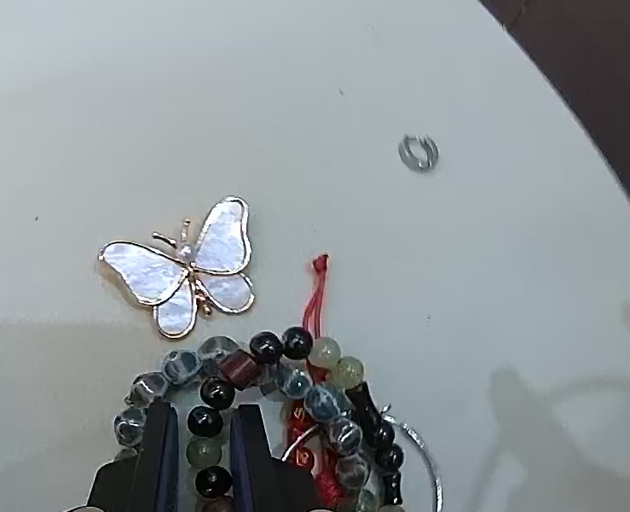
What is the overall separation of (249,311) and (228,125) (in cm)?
6.0

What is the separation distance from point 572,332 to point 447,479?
70mm

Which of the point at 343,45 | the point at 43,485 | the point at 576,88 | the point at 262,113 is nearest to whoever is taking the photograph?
the point at 43,485

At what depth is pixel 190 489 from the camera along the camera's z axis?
0.11m

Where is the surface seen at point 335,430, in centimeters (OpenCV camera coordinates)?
(0.6, 4.2, 12.4)

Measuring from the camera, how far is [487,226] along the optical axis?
0.17 m

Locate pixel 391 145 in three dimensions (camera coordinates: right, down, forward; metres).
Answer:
(0.027, -0.037, 0.174)

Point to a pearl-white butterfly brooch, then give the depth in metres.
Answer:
(187,268), 0.137 metres

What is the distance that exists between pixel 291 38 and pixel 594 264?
14.1cm

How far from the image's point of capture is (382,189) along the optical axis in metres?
0.17

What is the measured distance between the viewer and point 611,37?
18.27 inches

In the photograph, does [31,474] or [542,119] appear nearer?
[31,474]

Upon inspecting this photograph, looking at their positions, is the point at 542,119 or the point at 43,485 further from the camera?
the point at 542,119

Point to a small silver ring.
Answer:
(419,153)

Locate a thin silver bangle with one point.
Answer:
(430, 485)

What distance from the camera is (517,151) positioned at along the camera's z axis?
0.19 m

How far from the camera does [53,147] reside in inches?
5.49

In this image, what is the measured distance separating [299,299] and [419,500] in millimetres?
65

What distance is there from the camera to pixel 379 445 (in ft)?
0.42

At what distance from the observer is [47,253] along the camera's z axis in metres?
0.13
